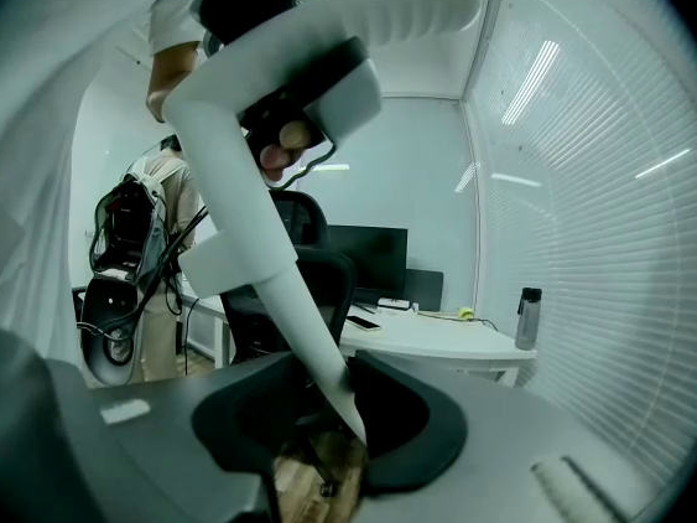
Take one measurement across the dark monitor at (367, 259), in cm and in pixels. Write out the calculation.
Actual size ≈ 36.7 cm
Opposite edges: (367, 227), (367, 293)
Size in the image = 293 - 227 = 66 px
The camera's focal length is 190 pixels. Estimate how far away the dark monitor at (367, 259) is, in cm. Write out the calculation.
Distance from the camera = focal length * actual size / size in the image = 190 * 36.7 / 66 = 105.7 cm
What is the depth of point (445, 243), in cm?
105.2
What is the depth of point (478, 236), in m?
0.984
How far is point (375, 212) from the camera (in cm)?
118.8
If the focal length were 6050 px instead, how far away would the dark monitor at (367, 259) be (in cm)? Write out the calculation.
Distance from the camera = focal length * actual size / size in the image = 6050 * 36.7 / 66 = 3364.2 cm
